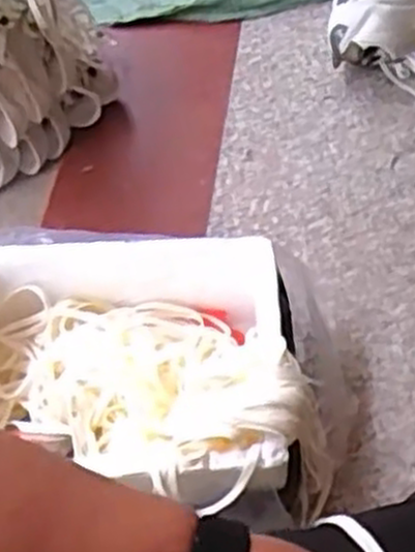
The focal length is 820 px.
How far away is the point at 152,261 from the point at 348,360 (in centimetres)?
26.3

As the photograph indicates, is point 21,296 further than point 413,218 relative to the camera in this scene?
No

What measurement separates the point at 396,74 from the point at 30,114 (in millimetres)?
533

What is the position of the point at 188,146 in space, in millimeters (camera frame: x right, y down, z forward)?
(-26, -185, 1170)

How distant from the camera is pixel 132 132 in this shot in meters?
1.203

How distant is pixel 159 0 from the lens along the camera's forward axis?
1345mm

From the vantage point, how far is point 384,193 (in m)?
1.090

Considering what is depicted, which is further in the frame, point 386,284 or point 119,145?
point 119,145

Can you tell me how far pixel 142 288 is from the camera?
903 mm

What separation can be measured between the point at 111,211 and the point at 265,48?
37.8cm

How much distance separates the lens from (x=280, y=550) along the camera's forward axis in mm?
326

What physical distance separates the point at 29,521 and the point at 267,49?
1072mm

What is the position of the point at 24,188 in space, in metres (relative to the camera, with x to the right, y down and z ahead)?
(-0.252, -0.123, 1.170)

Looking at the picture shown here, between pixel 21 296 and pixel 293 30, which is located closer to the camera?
pixel 21 296

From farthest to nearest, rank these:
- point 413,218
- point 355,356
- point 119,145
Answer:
point 119,145, point 413,218, point 355,356

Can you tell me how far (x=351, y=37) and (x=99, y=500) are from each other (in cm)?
96.0

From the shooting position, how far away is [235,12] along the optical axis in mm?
1321

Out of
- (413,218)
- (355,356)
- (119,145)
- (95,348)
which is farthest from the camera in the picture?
(119,145)

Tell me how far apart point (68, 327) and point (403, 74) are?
640mm

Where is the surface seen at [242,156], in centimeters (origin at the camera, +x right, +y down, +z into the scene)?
(5.0, -16.8, 114.7)

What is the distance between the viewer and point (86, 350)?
2.854 ft

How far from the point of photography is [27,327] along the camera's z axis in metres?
0.924

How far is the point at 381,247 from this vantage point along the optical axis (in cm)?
104.3
